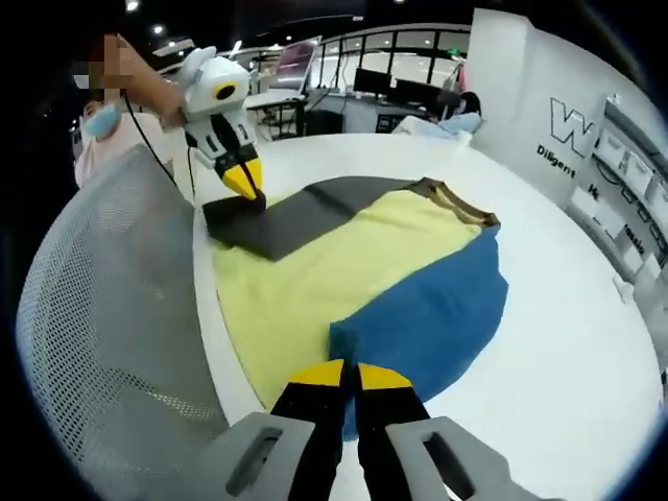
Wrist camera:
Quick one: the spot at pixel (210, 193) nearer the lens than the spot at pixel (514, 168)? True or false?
True.
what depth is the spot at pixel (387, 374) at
~95 mm.
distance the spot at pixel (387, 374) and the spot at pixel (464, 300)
~163 mm.
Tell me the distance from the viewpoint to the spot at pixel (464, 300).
~214 mm.
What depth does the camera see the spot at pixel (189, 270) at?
~221 mm.
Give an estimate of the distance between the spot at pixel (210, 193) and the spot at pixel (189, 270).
~195 mm.
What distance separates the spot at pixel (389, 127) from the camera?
~1978 mm.
